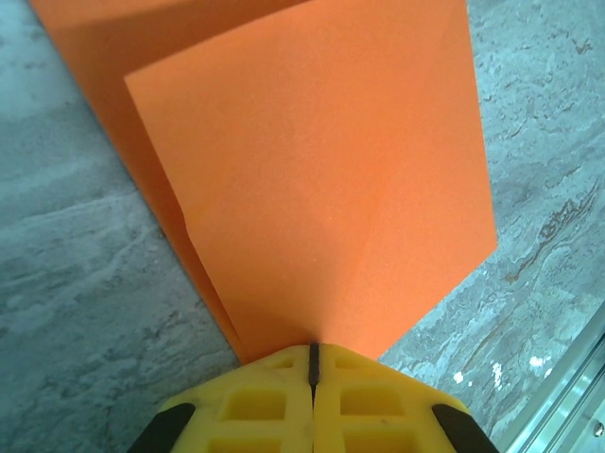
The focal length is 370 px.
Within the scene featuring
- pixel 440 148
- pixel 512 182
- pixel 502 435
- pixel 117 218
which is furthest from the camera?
pixel 502 435

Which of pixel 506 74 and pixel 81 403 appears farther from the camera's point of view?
pixel 506 74

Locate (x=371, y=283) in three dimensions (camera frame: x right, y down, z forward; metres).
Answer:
(0.017, 0.015, 0.097)

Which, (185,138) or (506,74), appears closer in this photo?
(185,138)

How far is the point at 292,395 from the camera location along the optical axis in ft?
0.21

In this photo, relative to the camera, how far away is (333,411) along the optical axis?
61mm

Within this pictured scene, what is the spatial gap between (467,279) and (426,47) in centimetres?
7.7

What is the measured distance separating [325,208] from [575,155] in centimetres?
12.9

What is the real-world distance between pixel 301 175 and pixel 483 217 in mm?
74

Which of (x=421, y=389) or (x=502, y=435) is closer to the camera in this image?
(x=421, y=389)

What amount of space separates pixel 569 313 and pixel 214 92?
8.06 inches

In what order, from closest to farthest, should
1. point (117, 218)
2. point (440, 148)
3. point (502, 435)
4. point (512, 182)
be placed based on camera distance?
point (117, 218) → point (440, 148) → point (512, 182) → point (502, 435)

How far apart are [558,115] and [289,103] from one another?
118mm

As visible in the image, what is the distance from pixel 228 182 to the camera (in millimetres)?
69

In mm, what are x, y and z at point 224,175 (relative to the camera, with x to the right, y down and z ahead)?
(-15, -10, 69)

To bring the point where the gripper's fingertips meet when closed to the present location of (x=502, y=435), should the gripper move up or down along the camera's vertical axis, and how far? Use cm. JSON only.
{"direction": "down", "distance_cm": 6.4}

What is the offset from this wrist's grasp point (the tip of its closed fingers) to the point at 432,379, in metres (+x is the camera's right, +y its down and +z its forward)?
(0.042, 0.018, 0.036)

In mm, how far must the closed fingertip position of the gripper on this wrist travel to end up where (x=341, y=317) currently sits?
14

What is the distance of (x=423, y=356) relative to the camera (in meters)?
0.12

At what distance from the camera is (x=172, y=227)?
0.221 feet

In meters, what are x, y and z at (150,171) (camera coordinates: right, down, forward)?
(-0.027, -0.010, 0.063)

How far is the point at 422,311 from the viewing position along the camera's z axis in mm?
114

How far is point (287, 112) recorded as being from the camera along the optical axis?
73 millimetres

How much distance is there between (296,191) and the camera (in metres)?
0.08

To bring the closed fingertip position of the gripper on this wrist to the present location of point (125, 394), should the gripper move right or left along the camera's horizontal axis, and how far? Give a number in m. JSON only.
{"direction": "left", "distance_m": 0.036}

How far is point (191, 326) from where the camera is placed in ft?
0.25
